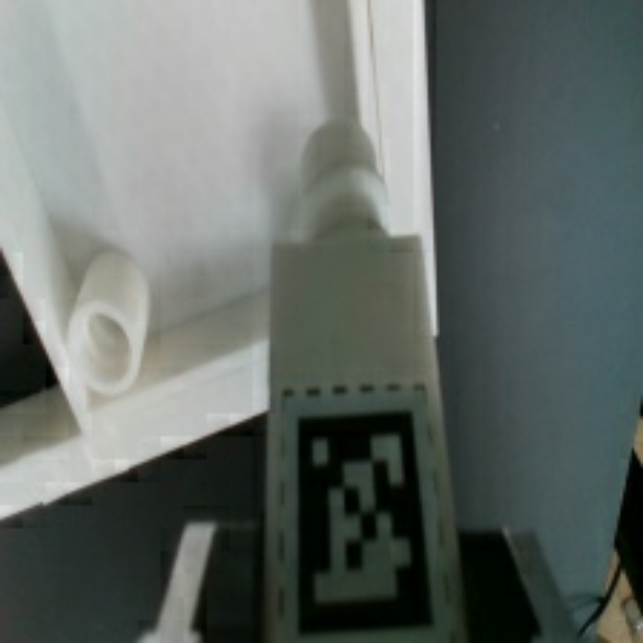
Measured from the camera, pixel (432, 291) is 0.223 meters away.
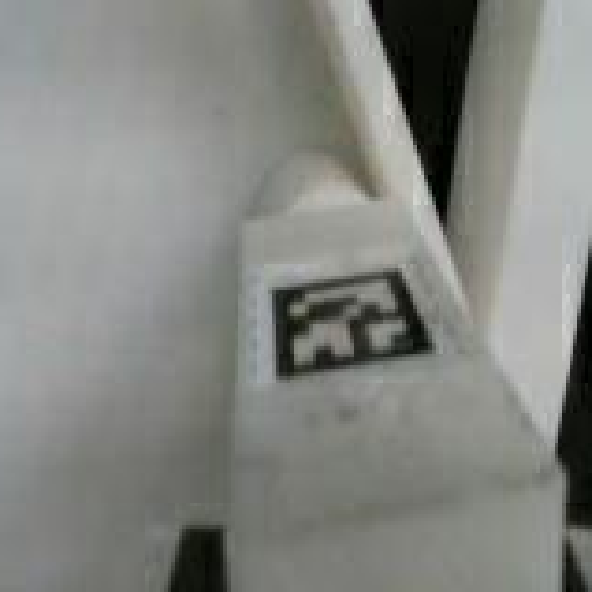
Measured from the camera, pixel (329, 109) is 0.140 meters away.
